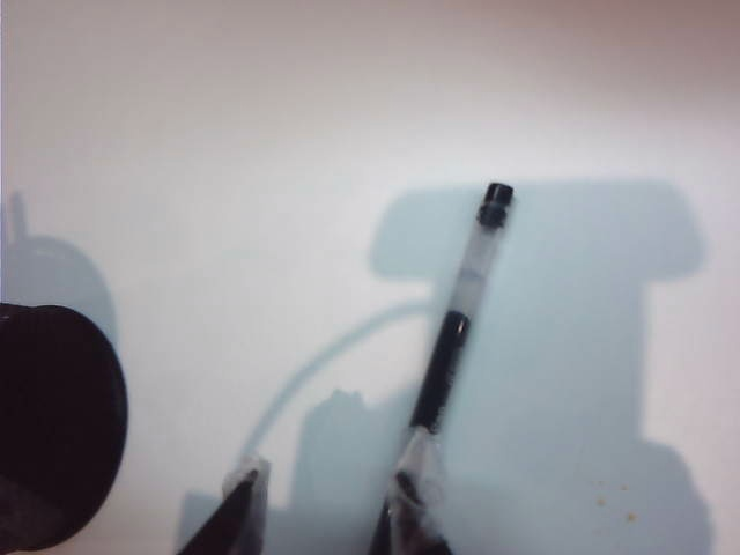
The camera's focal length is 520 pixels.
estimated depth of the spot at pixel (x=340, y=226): 162mm.
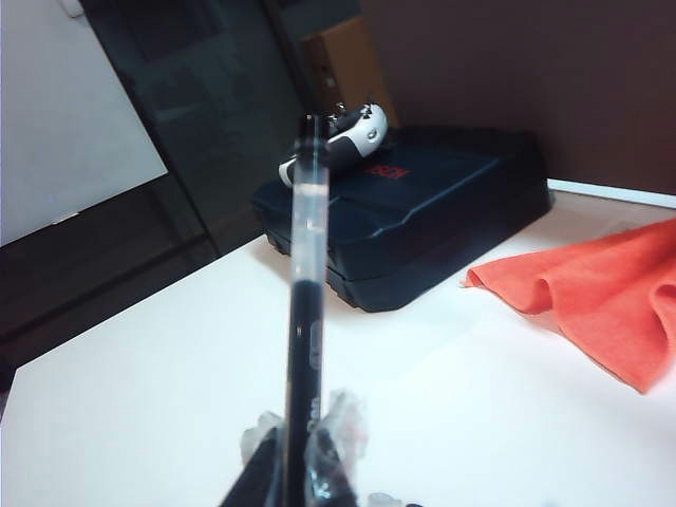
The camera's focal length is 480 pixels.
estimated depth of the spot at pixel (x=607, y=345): 351mm.
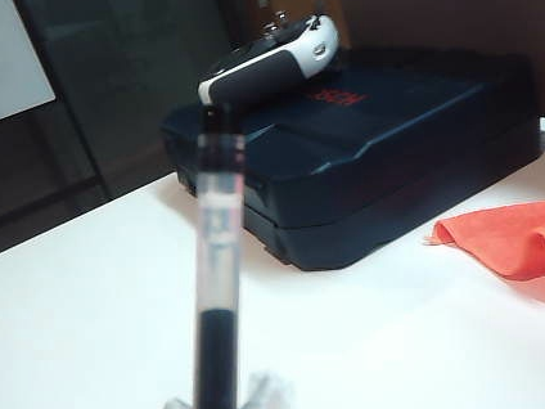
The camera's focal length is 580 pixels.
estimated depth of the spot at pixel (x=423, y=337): 373mm.
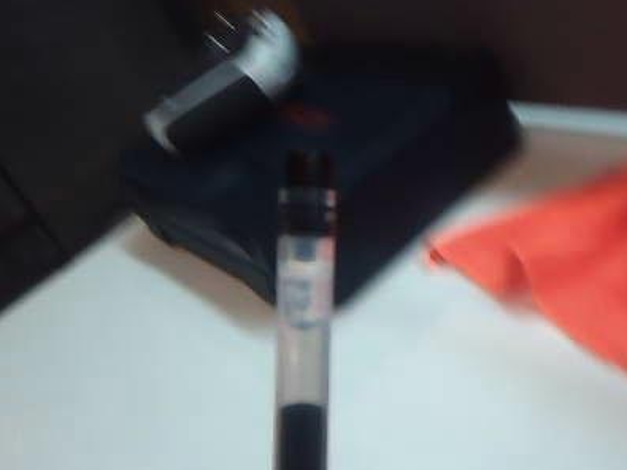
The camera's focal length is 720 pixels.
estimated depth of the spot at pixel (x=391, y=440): 437mm.
